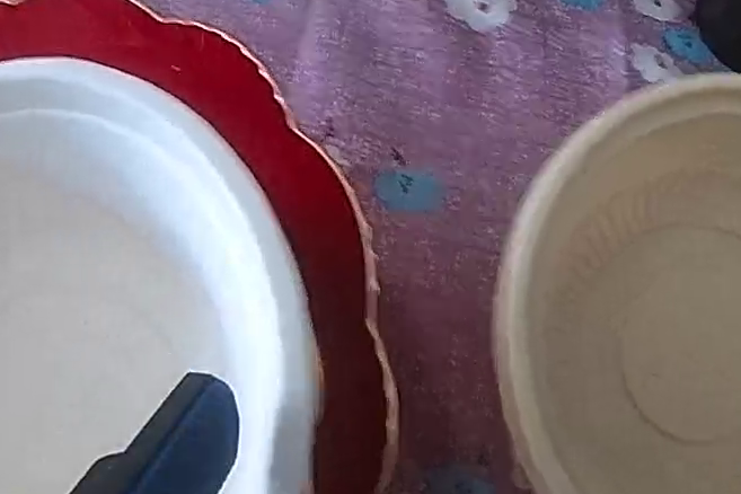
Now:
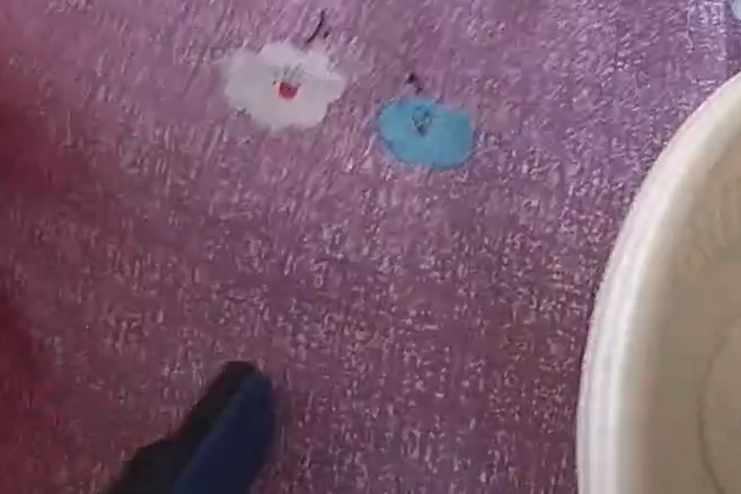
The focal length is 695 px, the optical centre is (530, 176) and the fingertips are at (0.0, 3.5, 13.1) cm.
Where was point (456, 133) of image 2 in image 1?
[430, 190]
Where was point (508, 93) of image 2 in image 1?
[464, 155]
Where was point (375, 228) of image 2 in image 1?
[381, 259]
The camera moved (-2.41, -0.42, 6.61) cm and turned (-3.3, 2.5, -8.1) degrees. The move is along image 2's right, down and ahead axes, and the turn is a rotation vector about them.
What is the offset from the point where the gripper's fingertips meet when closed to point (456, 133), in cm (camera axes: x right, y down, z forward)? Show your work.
Same point in image 1: (430, 190)
Lens distortion: small
With the camera's turn undone = (430, 190) rotated by (3.3, -2.5, 8.1) degrees = (401, 134)
Disparity in x = 401 - 456 = -55 px
Pixels from centre = 401 - 530 = -129 px
Depth = (focal length * move right - pixels from centre * move ahead) / disparity = (695 * (-2.41) - (-129) * 6.61) / (-55) = (-1674.95 - (-852.69)) / (-55) = -822.26 / (-55) = 15.0 cm
Right of the camera = (x - centre x) * depth / focal length = (456 - 530) * 15.0 / 695 = -1.6 cm
Down from the camera = (y - centre y) * depth / focal length = (133 - 176) * 15.0 / 695 = -0.9 cm
From the fingertips = (right, down, depth) - fingertips = (-1.6, -0.9, 15.0) - (0.0, 3.5, 13.1) = (-1.6, -4.4, 1.9) cm
Would closing now pinch that exact spot? no
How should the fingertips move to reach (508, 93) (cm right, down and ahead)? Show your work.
Same point in image 1: (464, 155)
Lens distortion: small
With the camera's turn undone = (464, 155) rotated by (3.3, -2.5, 8.1) degrees = (440, 103)
Disparity in x = 440 - 508 = -68 px
Pixels from centre = 440 - 530 = -90 px
Depth = (focal length * move right - pixels from centre * move ahead) / disparity = (695 * (-2.41) - (-90) * 6.61) / (-68) = (-1674.95 - (-594.9)) / (-68) = -1080.05 / (-68) = 15.9 cm
Right of the camera = (x - centre x) * depth / focal length = (508 - 530) * 15.9 / 695 = -0.5 cm
Down from the camera = (y - centre y) * depth / focal length = (93 - 176) * 15.9 / 695 = -1.9 cm
From the fingertips = (right, down, depth) - fingertips = (-0.5, -1.9, 15.9) - (0.0, 3.5, 13.1) = (-0.5, -5.4, 2.8) cm
Would closing now pinch that exact spot? no
